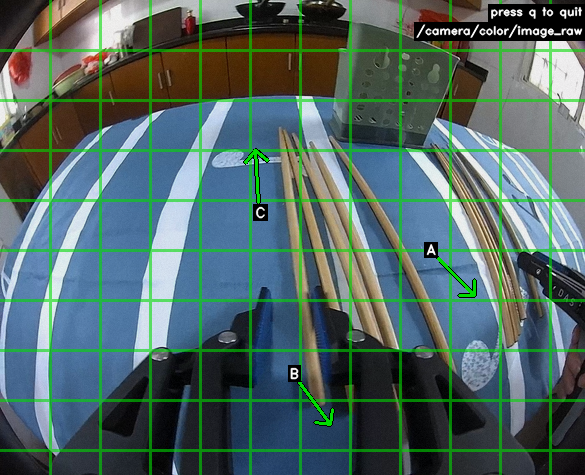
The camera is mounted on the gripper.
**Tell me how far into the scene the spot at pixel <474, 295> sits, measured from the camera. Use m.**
0.129m

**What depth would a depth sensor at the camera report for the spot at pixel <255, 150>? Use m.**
0.220m

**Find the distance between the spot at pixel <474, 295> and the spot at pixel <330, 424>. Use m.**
0.140m

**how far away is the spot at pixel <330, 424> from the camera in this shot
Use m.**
0.085m

